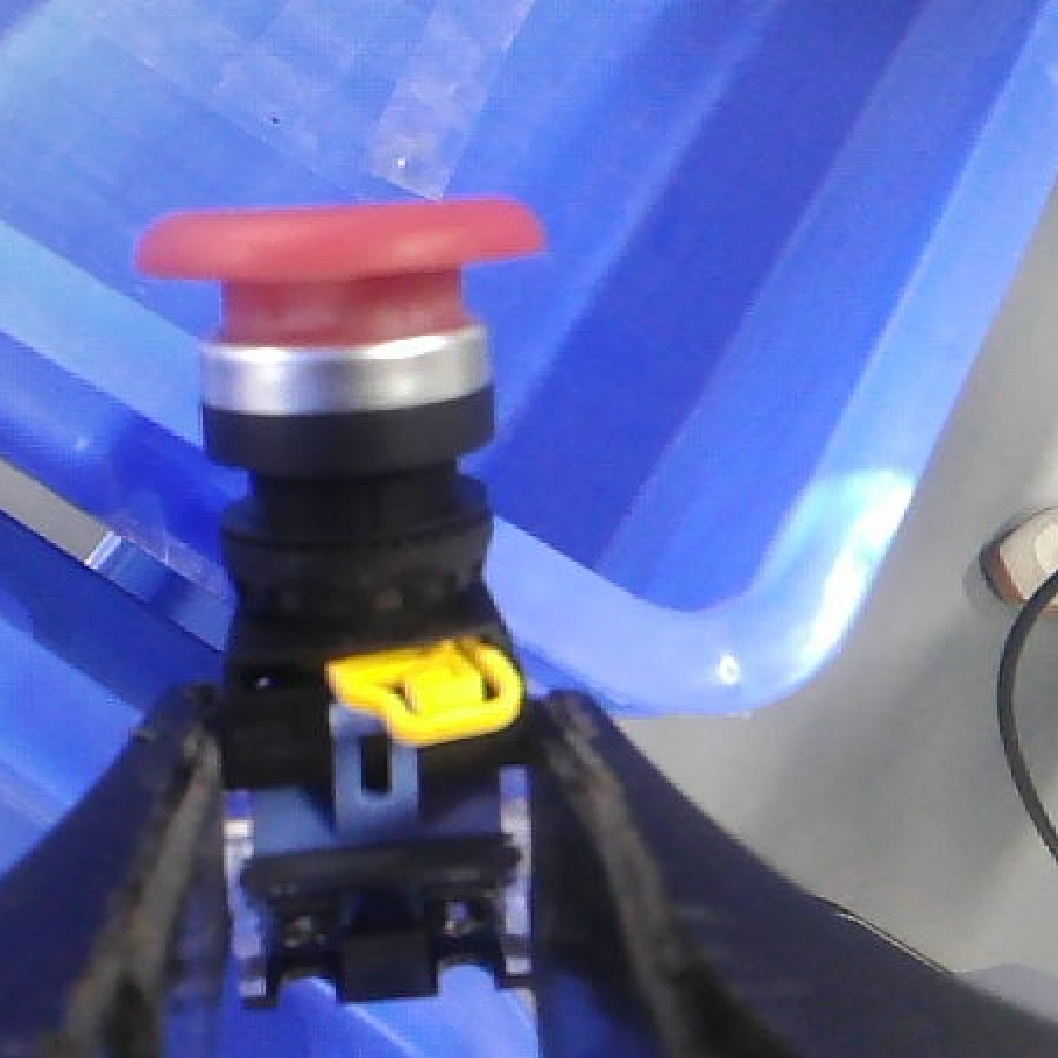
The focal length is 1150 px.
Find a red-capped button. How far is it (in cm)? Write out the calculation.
Pixel: (313, 273)
Endpoints: (338, 205), (344, 343)
Size in pixels = √((344 − 338)² + (343 − 205)²) = 138 px
True size ≈ 1.2 cm
Depth = focal length × true size / size in pixels = 1150 × 1.2 / 138 = 10.0 cm
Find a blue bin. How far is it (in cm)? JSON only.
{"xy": [791, 192], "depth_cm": 40.7}
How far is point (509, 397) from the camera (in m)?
0.370
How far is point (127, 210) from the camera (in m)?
0.379
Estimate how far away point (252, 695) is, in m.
0.111
